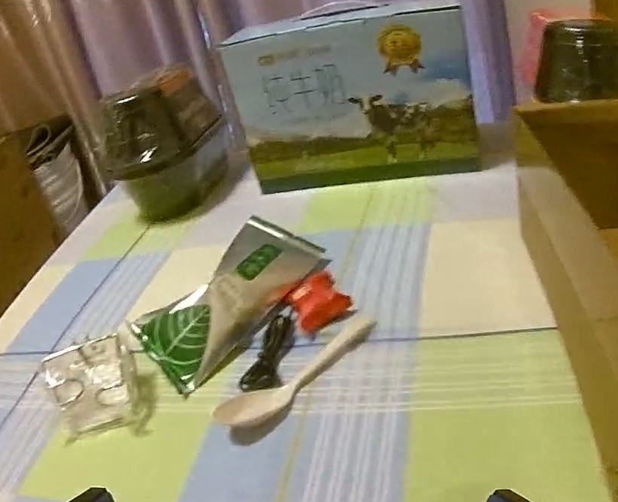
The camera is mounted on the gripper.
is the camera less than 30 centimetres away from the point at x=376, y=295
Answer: no
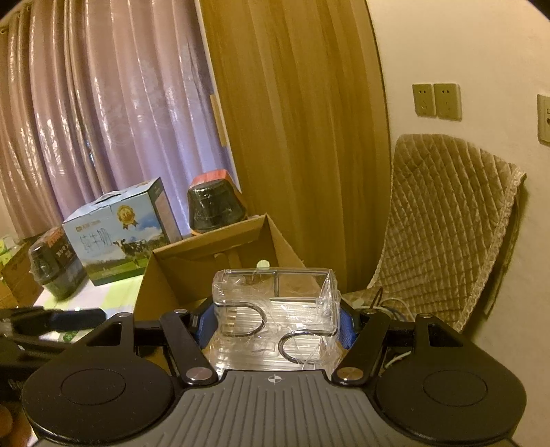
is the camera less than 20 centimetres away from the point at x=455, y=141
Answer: no
